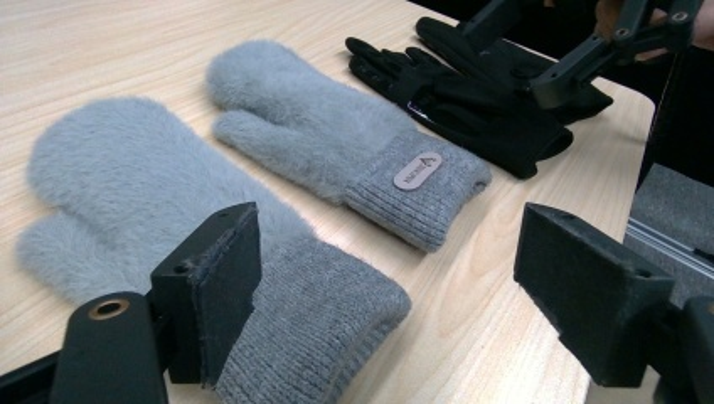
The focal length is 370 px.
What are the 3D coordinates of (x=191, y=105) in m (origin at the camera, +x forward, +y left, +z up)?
(0.277, 0.126, 0.074)

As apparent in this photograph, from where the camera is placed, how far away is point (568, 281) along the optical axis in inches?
3.17

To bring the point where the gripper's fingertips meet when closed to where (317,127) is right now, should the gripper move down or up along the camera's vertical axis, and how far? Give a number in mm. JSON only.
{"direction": "up", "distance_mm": 55}

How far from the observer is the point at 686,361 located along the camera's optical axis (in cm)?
5.9

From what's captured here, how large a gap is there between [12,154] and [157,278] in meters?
0.237

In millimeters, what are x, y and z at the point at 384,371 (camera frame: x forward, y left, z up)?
(165, -12, -76)

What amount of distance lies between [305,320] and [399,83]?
0.236 m

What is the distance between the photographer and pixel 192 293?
0.217 feet

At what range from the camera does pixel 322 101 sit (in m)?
0.247

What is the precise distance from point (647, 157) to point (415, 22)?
291 millimetres

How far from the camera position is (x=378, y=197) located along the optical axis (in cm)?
20.3

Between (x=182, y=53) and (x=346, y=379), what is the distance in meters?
0.313

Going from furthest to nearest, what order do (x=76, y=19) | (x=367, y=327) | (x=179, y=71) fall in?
(x=76, y=19) > (x=179, y=71) > (x=367, y=327)

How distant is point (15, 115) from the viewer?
0.803 feet

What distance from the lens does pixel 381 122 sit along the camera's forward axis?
245 mm

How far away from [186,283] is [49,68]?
1.075 feet

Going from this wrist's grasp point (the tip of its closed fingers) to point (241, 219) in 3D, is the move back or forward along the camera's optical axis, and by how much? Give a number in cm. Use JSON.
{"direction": "back", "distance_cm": 2.5}

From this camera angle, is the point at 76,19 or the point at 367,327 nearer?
the point at 367,327

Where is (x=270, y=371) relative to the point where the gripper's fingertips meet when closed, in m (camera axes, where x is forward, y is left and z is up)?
(0.016, 0.041, -0.053)

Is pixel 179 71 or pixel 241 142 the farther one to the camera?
pixel 179 71

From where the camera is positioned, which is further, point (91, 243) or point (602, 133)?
point (602, 133)

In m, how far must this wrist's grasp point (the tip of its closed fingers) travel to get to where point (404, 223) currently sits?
0.084

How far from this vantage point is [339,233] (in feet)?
0.702

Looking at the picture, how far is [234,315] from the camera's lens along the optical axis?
0.083m

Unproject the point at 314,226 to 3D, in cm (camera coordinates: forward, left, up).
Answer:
(21.5, 2.5, -1.4)

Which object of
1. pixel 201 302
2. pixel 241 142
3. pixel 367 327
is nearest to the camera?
pixel 201 302

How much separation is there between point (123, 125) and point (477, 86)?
277 mm
